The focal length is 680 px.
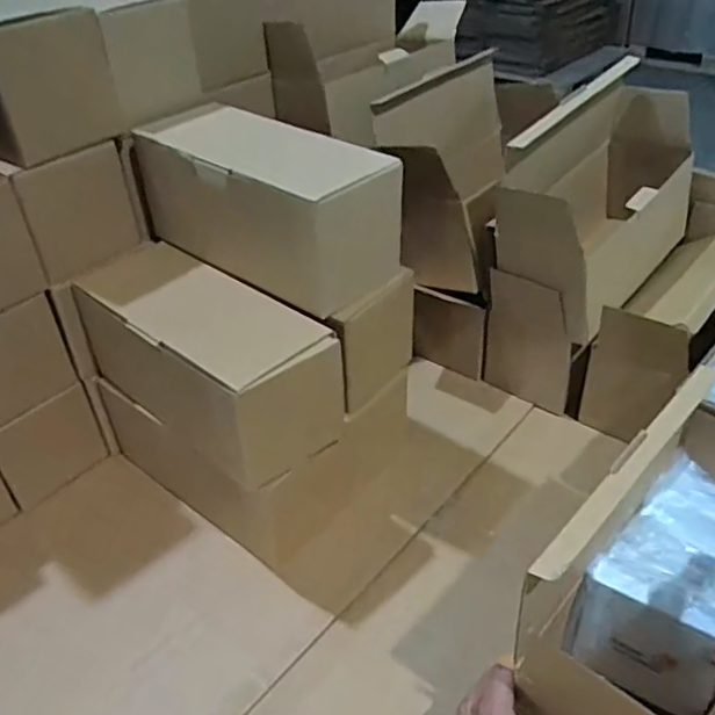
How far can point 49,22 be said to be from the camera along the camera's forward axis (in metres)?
0.490

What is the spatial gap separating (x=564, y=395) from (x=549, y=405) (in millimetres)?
26

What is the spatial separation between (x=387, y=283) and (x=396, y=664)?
28.7cm

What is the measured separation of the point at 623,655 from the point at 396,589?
175mm

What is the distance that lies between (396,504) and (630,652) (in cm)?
24.2

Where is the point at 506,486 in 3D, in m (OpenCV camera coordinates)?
(0.138, 0.120, 0.629)

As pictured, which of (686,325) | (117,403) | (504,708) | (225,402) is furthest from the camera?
(117,403)

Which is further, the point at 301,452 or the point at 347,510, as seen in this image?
the point at 347,510

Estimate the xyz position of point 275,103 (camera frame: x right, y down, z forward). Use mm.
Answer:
(-86, -268, 717)

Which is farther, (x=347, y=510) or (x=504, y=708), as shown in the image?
(x=347, y=510)

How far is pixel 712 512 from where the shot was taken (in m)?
0.470

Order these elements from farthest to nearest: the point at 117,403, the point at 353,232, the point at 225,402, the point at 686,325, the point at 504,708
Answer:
the point at 117,403, the point at 686,325, the point at 353,232, the point at 225,402, the point at 504,708

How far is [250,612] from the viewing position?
56.3 cm

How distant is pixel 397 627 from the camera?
518mm

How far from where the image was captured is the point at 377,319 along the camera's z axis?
543 millimetres

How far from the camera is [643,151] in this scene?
2.328 ft

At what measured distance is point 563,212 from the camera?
562 millimetres

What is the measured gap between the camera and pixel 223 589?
22.66 inches

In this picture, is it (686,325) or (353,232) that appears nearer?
(353,232)

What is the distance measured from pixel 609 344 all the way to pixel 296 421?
11.80 inches

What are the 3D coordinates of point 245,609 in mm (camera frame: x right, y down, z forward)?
(-93, 210, 564)

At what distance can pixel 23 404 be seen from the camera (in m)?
0.590

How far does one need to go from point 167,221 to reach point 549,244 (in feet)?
1.106
